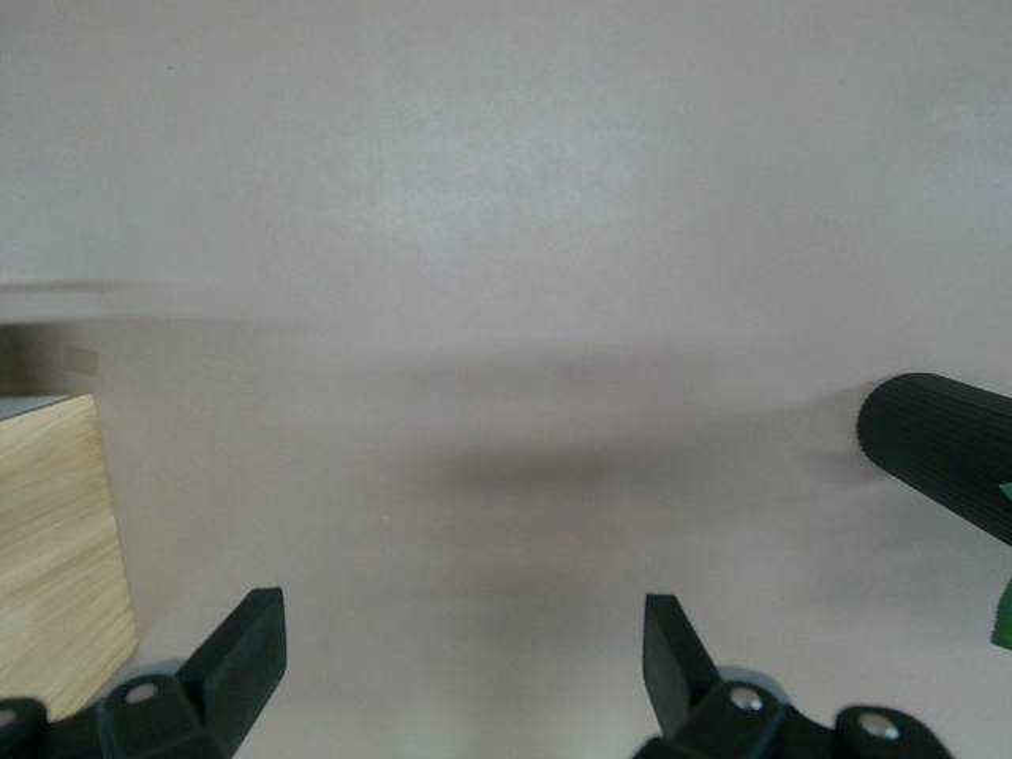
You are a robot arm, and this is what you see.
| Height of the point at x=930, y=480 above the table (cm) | 10.5 |
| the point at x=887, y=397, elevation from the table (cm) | 2.2 |
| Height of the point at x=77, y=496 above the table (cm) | 4.1 |
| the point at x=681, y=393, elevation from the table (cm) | 0.0 |
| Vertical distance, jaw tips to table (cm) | 38.3 |
